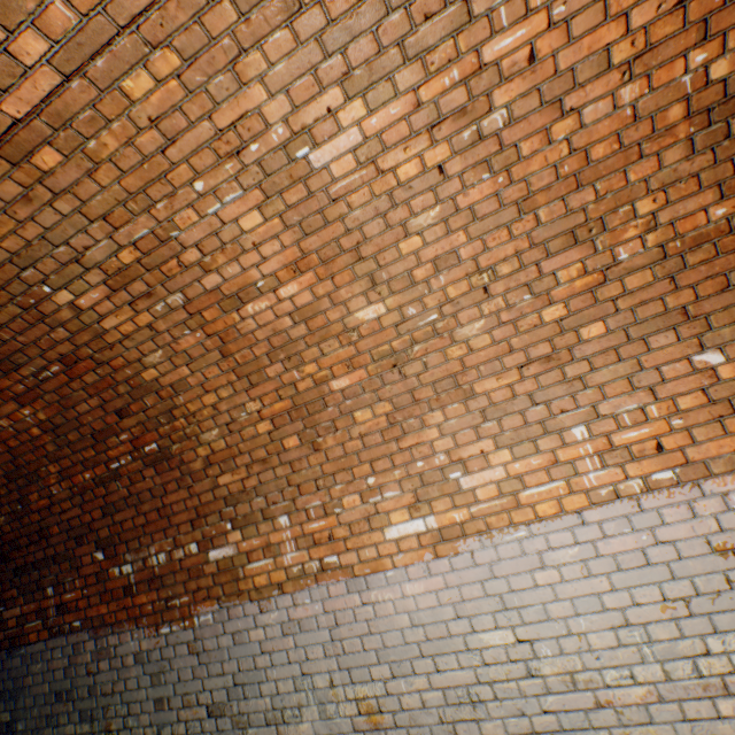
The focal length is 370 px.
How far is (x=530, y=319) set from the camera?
2.28m

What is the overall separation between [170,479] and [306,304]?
202 cm

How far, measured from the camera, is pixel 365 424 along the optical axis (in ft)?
8.70

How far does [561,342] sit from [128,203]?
2638 mm

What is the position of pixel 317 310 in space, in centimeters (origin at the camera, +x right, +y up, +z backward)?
(-34, 38, -248)

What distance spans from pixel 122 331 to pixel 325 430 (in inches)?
63.9

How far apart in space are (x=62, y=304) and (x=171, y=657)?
2.95m

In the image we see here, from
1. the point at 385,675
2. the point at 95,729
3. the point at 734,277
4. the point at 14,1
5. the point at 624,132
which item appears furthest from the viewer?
the point at 95,729

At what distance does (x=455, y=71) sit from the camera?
173 centimetres

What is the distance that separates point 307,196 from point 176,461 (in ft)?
7.92

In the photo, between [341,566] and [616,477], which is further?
[341,566]

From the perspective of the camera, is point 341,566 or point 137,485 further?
point 137,485

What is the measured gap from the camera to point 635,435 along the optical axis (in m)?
2.15

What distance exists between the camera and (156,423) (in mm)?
3043

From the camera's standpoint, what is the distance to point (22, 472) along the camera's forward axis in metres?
3.50

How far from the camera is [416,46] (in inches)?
65.2

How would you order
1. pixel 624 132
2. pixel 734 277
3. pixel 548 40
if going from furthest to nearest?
pixel 734 277 > pixel 624 132 > pixel 548 40

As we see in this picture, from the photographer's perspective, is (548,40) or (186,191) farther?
(186,191)

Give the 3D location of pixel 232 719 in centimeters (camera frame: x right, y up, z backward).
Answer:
(-103, -270, -282)

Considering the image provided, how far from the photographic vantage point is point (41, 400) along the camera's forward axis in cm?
304

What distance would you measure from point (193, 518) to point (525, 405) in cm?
281

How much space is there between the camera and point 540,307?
2.25 metres

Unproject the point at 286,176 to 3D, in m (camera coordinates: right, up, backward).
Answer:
(-0.44, 1.04, -2.00)
